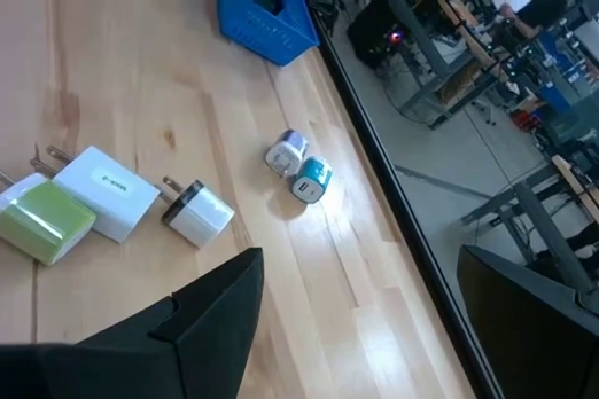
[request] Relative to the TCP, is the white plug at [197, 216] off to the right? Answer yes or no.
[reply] No
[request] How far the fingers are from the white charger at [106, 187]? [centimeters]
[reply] 17.3 cm
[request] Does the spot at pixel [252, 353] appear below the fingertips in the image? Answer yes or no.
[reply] Yes
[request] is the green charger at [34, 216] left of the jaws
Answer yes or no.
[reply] Yes
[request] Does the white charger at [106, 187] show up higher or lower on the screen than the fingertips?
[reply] Higher
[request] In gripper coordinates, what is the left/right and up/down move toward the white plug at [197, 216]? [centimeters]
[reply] Left 9.9 cm, then down 3.5 cm
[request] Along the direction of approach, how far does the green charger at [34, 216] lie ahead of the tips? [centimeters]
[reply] 6.3 cm
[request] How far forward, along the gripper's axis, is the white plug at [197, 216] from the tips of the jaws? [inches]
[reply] 4.9 in
